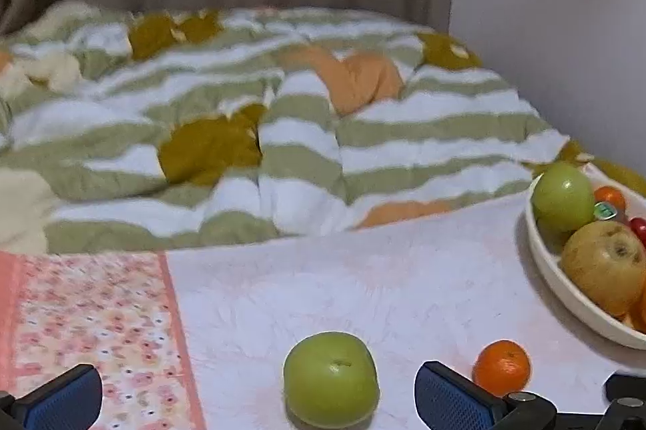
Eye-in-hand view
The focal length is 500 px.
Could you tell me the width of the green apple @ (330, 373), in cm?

About 4.7cm.

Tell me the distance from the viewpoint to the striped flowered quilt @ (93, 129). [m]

About 0.735m.

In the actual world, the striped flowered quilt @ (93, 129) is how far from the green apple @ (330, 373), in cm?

About 63.2cm.

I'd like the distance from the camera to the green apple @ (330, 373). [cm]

About 23.8cm.

